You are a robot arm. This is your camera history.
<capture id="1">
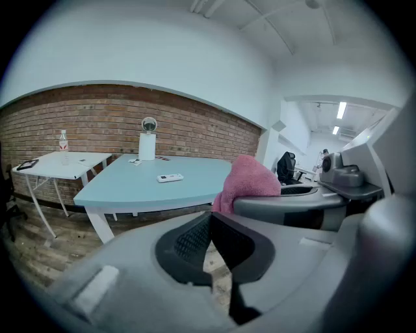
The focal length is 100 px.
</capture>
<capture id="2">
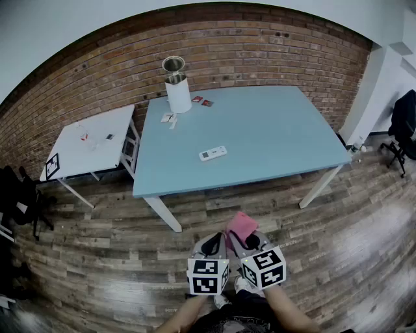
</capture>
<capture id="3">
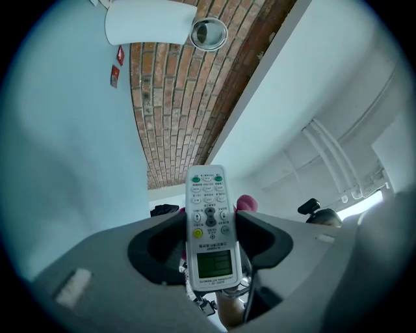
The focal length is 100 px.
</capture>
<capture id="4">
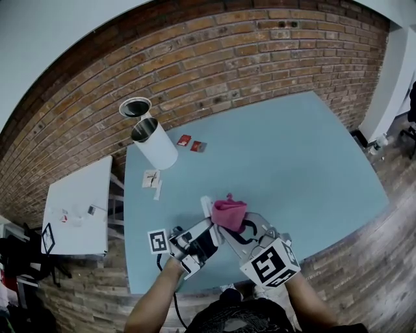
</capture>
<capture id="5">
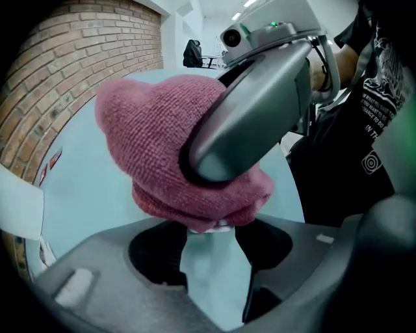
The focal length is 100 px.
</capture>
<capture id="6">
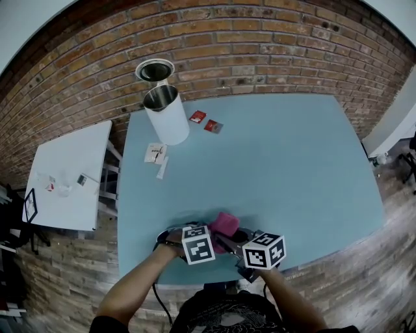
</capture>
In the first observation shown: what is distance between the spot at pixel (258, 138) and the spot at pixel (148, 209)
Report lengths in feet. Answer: 6.5 feet
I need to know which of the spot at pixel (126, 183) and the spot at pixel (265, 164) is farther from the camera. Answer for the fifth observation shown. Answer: the spot at pixel (265, 164)
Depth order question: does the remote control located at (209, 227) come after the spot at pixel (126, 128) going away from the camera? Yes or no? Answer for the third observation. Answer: no
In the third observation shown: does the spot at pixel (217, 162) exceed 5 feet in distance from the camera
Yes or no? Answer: no
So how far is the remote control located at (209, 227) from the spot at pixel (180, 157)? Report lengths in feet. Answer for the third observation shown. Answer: 3.3 feet
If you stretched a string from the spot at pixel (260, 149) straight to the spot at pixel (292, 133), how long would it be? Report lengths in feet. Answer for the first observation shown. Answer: 5.0 feet
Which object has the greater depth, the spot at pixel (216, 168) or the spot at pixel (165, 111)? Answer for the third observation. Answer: the spot at pixel (165, 111)
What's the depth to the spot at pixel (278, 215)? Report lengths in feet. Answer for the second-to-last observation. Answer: 0.4 feet
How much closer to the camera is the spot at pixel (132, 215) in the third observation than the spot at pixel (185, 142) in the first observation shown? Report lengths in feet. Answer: 2.5 feet
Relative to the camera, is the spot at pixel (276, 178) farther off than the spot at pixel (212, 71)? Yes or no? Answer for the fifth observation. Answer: no
